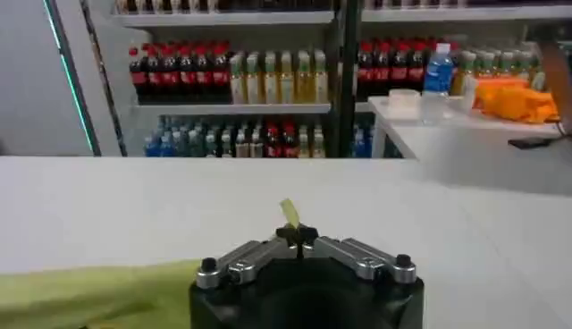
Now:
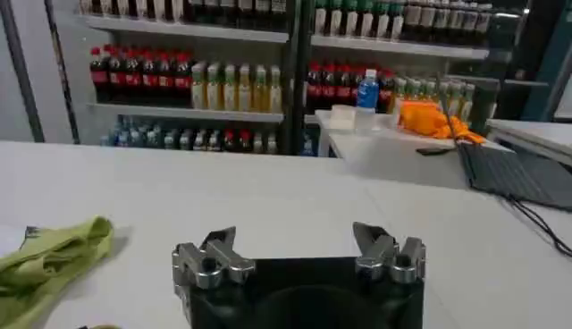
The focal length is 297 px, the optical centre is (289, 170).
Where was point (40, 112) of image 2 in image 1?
[92, 116]
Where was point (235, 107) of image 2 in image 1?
[277, 100]
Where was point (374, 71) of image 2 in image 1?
[446, 46]
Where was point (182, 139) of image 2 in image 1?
[224, 137]
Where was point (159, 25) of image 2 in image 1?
[193, 17]
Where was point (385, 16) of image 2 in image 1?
out of view
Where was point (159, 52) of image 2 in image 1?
[196, 46]
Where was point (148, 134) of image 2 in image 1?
[190, 133]
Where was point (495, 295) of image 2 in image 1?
out of view
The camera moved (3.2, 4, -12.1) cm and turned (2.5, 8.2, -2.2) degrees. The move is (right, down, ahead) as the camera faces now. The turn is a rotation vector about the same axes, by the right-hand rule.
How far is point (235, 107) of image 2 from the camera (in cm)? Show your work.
Same point in image 1: (277, 100)
Lens distortion: small
With the camera's turn undone = (277, 100) rotated by (-2.5, -8.2, 2.2) degrees = (237, 111)
Shift in y = 111 − 107 = 4 px, too small to triangulate
Estimated depth ≈ 140.4 cm
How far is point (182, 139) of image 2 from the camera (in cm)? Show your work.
Same point in image 1: (224, 137)
Lens distortion: small
With the camera's turn undone = (224, 137) rotated by (-2.5, -8.2, 2.2) degrees = (179, 146)
Shift in y = 146 − 139 = 7 px, too small to triangulate
Estimated depth ≈ 144.4 cm
